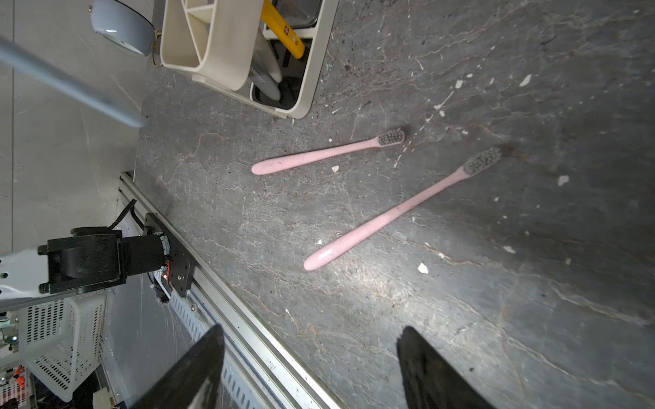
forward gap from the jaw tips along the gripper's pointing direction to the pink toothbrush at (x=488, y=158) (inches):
3
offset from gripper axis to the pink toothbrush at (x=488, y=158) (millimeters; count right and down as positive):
(112, -46)
